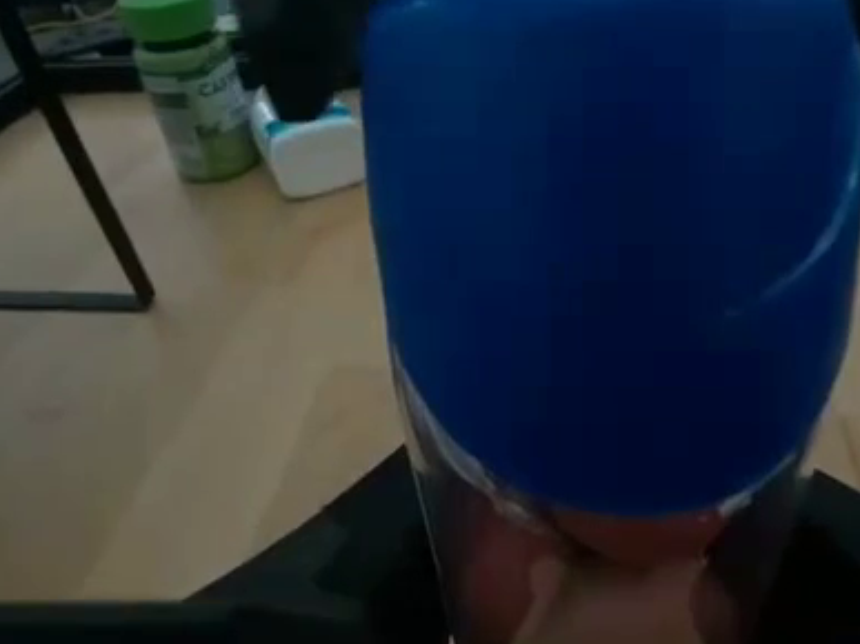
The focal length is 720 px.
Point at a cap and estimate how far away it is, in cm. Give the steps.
Location: (167, 12)
Edges: (122, 19), (212, 6)
Apparent size = √((212 − 122)² + (19 − 6)²) = 91 px
Real size ≈ 4.3 cm
Distance = focal length × real size / apparent size = 720 × 4.3 / 91 = 34.0 cm
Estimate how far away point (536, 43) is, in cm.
4.8
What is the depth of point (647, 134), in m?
0.049
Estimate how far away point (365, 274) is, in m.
0.333
